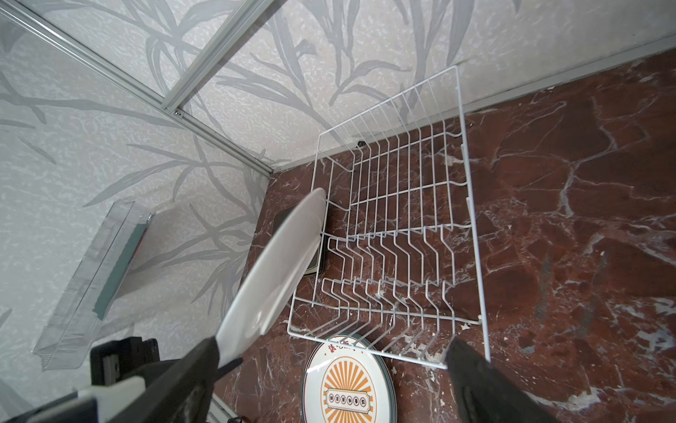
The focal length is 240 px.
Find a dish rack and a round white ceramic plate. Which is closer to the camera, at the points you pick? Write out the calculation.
Dish rack: pixel (400, 245), depth ≈ 49.5 cm
Round white ceramic plate: pixel (348, 390), depth ≈ 44.2 cm
Comparison: 44.2 < 49.5
Closer: round white ceramic plate
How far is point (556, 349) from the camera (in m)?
0.31
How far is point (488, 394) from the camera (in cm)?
6.9
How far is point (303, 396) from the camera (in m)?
0.49
